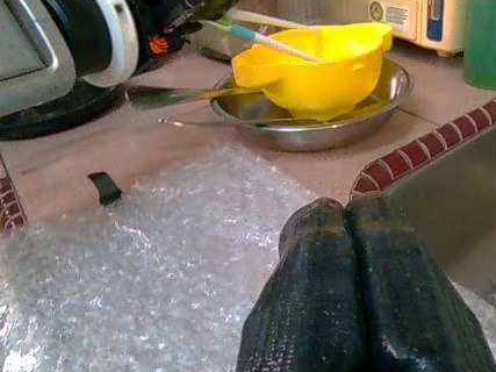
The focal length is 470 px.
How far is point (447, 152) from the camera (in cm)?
36.2
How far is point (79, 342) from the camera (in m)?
0.202
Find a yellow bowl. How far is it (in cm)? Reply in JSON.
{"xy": [324, 90], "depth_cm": 34.2}
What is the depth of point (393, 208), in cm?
8.8
